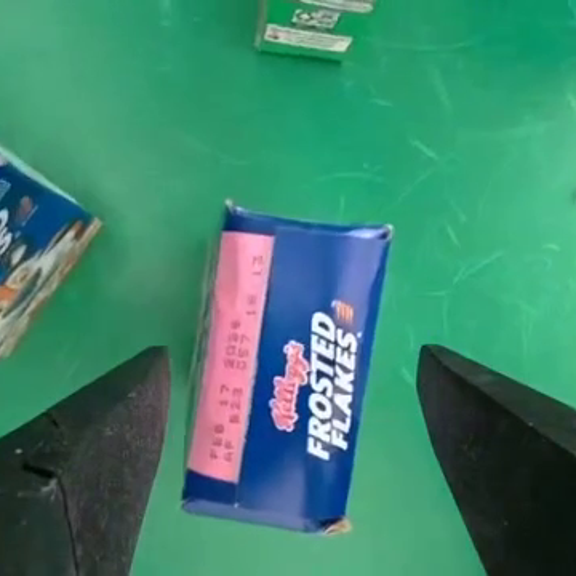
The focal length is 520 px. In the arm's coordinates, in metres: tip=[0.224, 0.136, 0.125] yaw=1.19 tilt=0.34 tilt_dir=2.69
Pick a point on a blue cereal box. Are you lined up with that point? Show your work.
Blue cereal box: at (290, 320)
Spot straight below the gripper: (304, 366)
Offset right in the image ~ -0.003 m
Offset up in the image ~ 0.011 m
Image right, in the arm's axes = (cos(yaw), sin(yaw)) = (cos(1.19), sin(1.19)) = (0.372, 0.928)
Image up, in the arm's axes = (-sin(yaw), cos(yaw)) = (-0.928, 0.372)
Move = offset right * image right + offset up * image up = -0.003 * (0.372, 0.928) + 0.011 * (-0.928, 0.372) = (-0.011, 0.001) m
New position = tip + move = (0.224, 0.136) + (-0.011, 0.001) = (0.213, 0.137) m
Distance to move = sqrt((-0.011)**2 + 0.001**2) = 0.011 m
Lined up (within 0.02 m)? 0.011 < 0.02, so yes
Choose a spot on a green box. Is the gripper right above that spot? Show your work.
Green box: at (304, 26)
Spot straight below the gripper: (304, 366)
Offset right in the image ~ 0.010 m
Offset up in the image ~ 0.123 m
Image right, in the arm's axes = (cos(yaw), sin(yaw)) = (cos(1.19), sin(1.19)) = (0.372, 0.928)
Image up, in the arm's axes = (-sin(yaw), cos(yaw)) = (-0.928, 0.372)
Move = offset right * image right + offset up * image up = 0.010 * (0.372, 0.928) + 0.123 * (-0.928, 0.372) = (-0.110, 0.055) m
New position = tip + move = (0.224, 0.136) + (-0.110, 0.055) = (0.114, 0.191) m
Distance to move = sqrt((-0.110)**2 + 0.055**2) = 0.123 m
Lined up (within 0.02 m)? 0.123 >= 0.02, so no
